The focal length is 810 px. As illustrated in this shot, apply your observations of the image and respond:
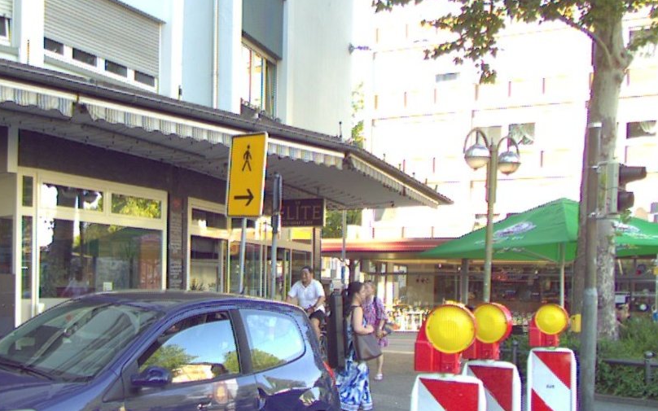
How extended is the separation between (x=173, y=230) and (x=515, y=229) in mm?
6855

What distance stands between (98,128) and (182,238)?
3657mm

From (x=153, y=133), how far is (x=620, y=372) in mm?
7419

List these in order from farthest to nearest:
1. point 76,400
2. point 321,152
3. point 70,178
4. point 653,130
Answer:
point 653,130 > point 321,152 > point 70,178 > point 76,400

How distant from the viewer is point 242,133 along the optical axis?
9.24 meters

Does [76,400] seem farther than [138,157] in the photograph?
No

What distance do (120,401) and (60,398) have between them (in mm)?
408

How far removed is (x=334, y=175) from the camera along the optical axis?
1714 centimetres

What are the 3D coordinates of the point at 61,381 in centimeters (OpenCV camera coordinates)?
(-154, 98, 447)

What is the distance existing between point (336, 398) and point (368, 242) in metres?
28.1

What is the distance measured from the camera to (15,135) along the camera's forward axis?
10.7m

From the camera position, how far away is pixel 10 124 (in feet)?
34.8

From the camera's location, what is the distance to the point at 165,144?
493 inches

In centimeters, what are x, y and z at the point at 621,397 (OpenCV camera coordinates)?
(396, 261, 1228)

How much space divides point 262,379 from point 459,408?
217 inches

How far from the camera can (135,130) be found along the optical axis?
11622 mm

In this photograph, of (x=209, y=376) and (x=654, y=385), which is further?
(x=654, y=385)

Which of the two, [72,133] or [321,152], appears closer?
[72,133]

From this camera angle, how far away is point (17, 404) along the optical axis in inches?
167

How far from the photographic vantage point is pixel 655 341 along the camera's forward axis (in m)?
13.7

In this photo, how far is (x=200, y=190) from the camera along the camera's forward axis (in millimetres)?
15010

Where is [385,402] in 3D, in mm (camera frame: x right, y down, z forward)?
(718, 2473, 10833)

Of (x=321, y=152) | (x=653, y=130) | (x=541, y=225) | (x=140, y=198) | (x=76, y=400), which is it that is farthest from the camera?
(x=653, y=130)
